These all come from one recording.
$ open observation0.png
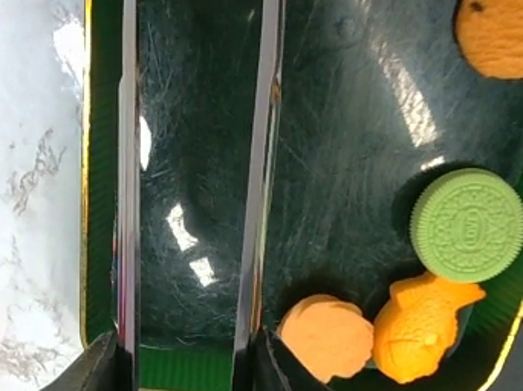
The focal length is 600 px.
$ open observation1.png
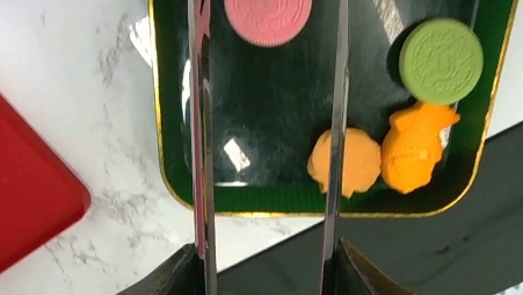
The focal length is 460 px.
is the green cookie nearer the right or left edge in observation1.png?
right
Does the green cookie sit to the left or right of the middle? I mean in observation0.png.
right
